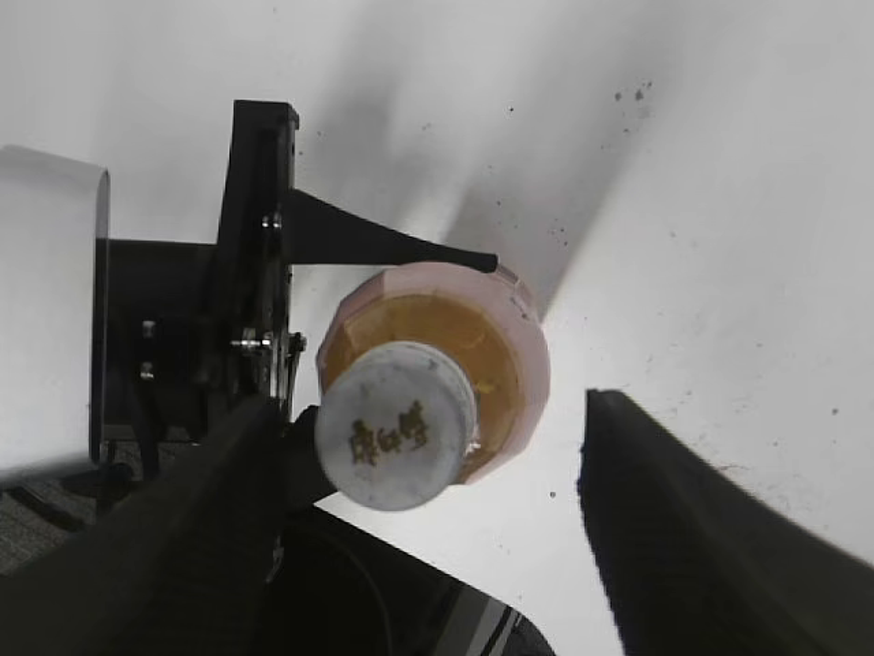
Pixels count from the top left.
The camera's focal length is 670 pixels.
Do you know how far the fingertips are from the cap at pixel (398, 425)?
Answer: About 0.7 cm straight-line.
